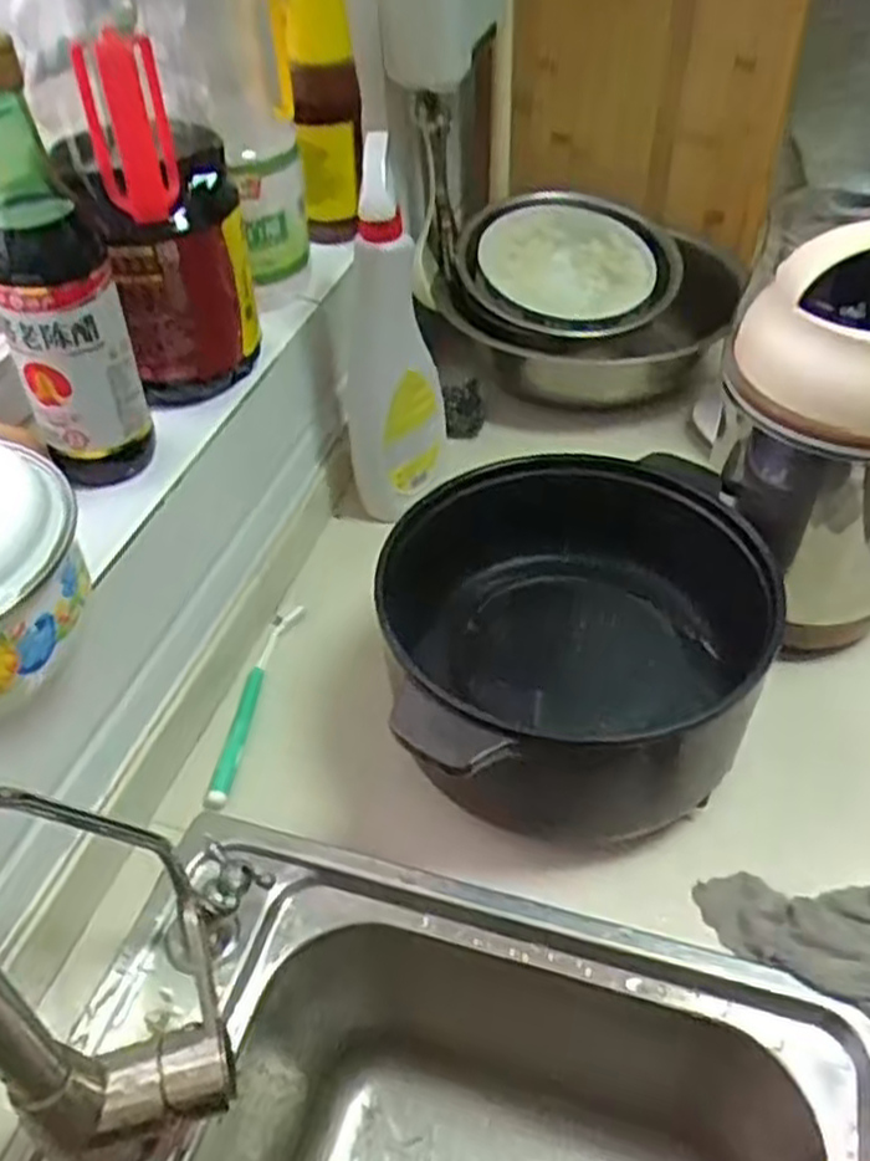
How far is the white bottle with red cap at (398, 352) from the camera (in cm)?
75.7
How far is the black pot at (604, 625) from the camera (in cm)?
60.7
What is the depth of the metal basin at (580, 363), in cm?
101.9
